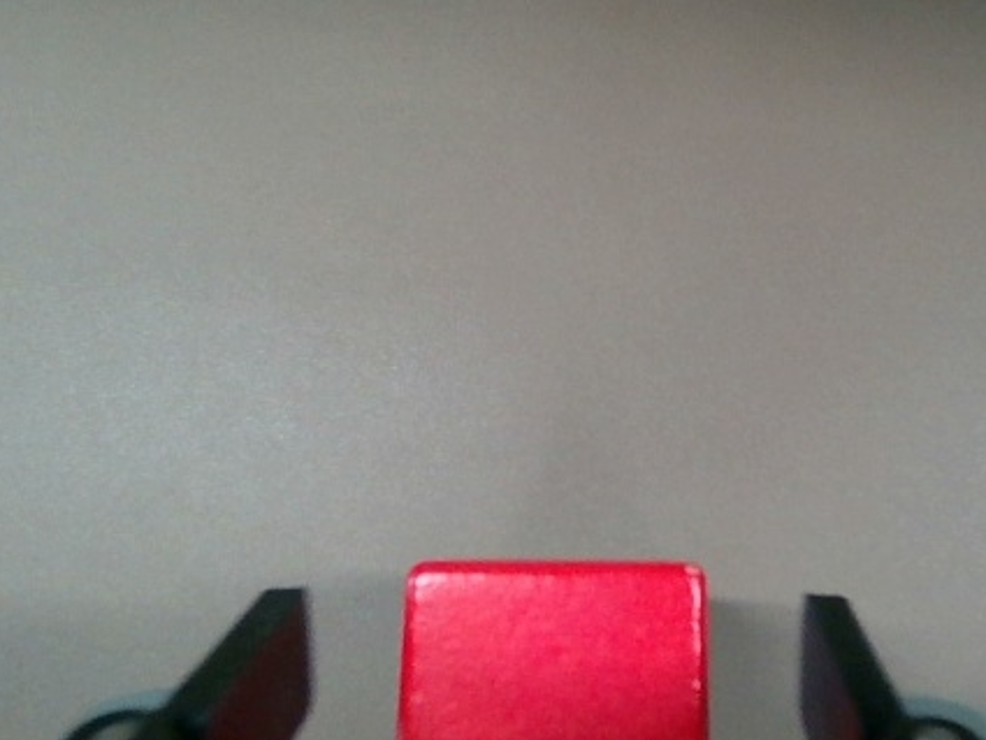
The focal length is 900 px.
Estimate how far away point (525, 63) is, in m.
0.287
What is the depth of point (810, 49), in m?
0.288
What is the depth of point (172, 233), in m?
0.272
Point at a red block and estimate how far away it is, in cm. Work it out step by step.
Pixel: (553, 676)
Edges: (400, 705), (706, 705)
Apparent span = 706 - 400 = 306 px
Physical span ≈ 5.0 cm
Distance = focal length × physical span / apparent span = 900 × 5.0 / 306 = 14.7 cm
